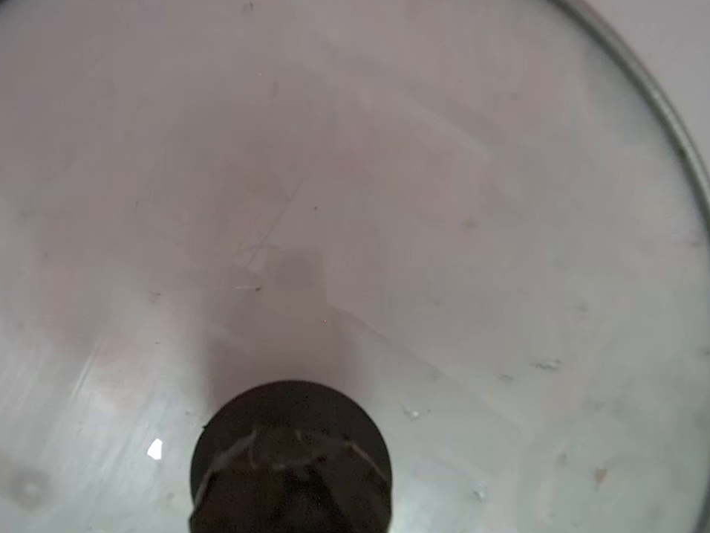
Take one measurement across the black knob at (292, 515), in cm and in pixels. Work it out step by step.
Actual span ≈ 3.7 cm
Endpoints: (190, 514), (391, 517)
Span in pixels = √((391 − 190)² + (517 − 514)²) = 201 px
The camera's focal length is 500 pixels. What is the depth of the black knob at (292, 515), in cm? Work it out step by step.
Depth = focal length × actual span / span in pixels = 500 × 3.7 / 201 = 9.2 cm
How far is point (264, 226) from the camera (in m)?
0.129
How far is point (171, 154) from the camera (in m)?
0.126
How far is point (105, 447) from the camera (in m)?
0.136
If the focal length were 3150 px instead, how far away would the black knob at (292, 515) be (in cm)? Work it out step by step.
Depth = focal length × actual span / span in pixels = 3150 × 3.7 / 201 = 58.0 cm
